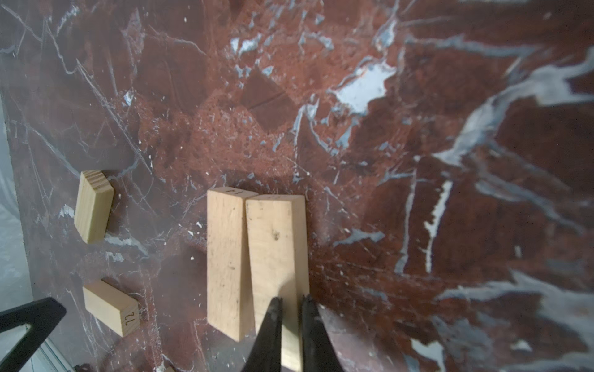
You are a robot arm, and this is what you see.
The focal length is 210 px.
What's the minimum gripper opening that fits around the pale wood block?
A. 0.03 m
B. 0.02 m
A
depth of the pale wood block
A. 0.19 m
B. 0.28 m
A
